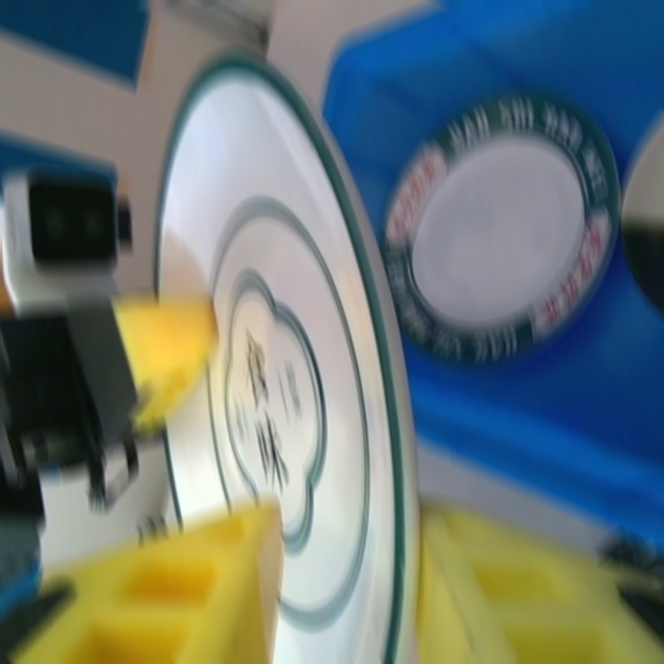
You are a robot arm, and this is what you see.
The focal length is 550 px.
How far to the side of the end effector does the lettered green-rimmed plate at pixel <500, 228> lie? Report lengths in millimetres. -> right: 101 mm
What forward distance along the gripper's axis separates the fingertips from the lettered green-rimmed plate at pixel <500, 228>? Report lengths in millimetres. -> 274 mm
